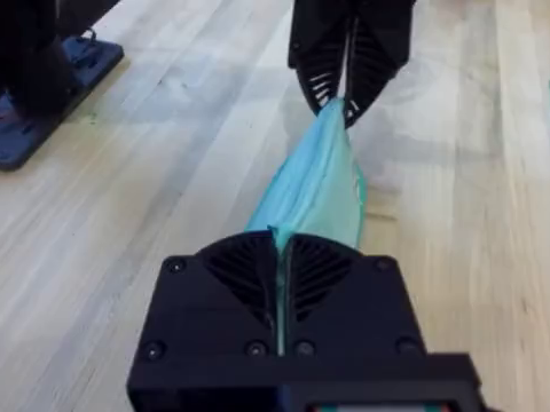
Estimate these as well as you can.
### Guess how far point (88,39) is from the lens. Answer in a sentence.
The depth of point (88,39) is 0.489 metres.

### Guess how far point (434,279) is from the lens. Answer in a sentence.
The depth of point (434,279) is 0.323 metres.

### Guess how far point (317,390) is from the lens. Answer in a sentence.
The depth of point (317,390) is 0.096 metres.

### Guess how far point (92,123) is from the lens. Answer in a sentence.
The depth of point (92,123) is 0.419 metres.

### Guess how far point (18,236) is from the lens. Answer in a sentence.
The depth of point (18,236) is 0.335 metres.

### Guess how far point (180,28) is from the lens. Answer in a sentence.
The depth of point (180,28) is 0.529 metres.

